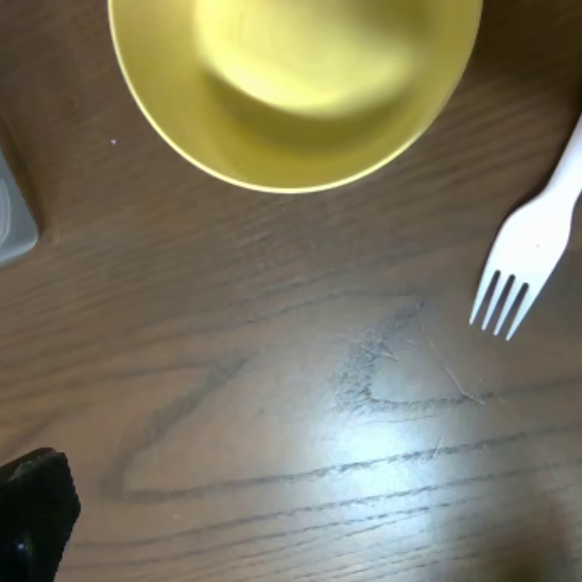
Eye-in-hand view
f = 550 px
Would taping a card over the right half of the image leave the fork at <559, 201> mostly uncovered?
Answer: no
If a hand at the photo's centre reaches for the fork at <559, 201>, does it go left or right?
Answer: right
